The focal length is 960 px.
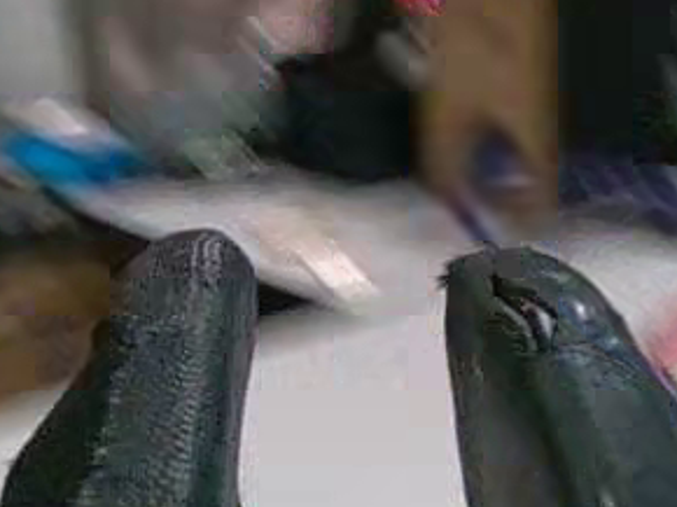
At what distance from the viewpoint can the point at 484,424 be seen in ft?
0.279

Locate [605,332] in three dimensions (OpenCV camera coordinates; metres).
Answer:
(0.022, 0.006, 0.080)

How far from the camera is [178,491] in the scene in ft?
0.203

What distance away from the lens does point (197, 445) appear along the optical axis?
0.066 m

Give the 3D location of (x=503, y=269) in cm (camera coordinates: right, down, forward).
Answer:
(1.5, 0.1, 8.9)

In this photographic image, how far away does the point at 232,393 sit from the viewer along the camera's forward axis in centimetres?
7.5

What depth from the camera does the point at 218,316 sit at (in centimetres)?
8.1

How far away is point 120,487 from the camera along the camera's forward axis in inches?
2.42

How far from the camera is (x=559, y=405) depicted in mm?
73

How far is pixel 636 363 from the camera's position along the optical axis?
7.8cm

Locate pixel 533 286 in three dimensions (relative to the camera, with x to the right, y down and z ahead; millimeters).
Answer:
(17, 3, 85)

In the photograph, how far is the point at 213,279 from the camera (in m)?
0.085
